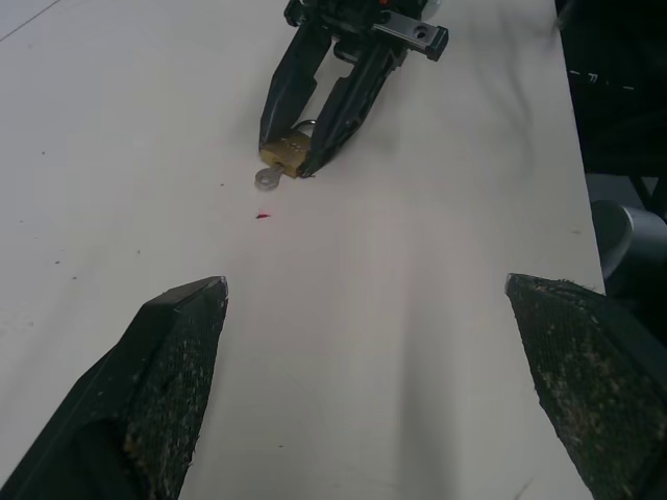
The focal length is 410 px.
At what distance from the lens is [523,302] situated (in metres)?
0.10

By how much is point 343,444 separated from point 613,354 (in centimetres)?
10.4

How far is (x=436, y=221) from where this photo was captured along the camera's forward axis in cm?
20.7

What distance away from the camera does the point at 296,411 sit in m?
0.15

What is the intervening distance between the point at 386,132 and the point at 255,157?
0.08 metres

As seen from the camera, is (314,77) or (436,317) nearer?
(436,317)

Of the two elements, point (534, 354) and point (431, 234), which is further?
point (431, 234)

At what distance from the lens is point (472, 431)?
0.15 metres

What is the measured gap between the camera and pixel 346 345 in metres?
0.17

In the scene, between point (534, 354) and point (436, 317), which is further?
point (436, 317)

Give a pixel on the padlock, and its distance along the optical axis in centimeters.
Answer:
(283,153), 21.5 centimeters

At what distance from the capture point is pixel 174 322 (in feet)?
0.23

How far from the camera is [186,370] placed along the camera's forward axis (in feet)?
0.24

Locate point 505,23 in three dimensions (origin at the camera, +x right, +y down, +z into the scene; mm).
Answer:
(135, -180, 319)

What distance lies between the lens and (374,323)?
0.17 metres

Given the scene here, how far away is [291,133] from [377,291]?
0.335 feet

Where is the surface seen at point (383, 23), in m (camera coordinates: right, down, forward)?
(0.024, -0.113, 0.200)

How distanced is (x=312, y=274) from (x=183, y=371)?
113 mm
